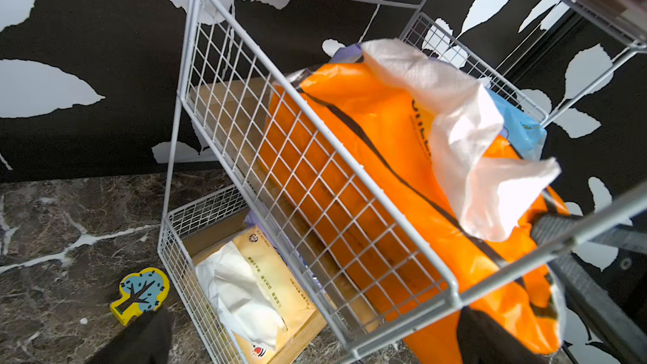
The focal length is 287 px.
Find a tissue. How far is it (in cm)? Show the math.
Position in the image: (461, 144)
Edge pixels: (365, 41), (524, 212)
Size in the image = √((524 - 365)² + (212 - 41)²) = 233 px
Actual size ≈ 10.5 cm
Distance = focal length · actual size / size in the image = 287 · 10.5 / 233 = 12.9 cm
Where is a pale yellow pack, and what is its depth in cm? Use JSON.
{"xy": [285, 280], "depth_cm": 33.8}
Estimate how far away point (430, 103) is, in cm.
13.5
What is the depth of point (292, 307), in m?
0.325
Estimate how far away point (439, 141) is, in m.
0.128
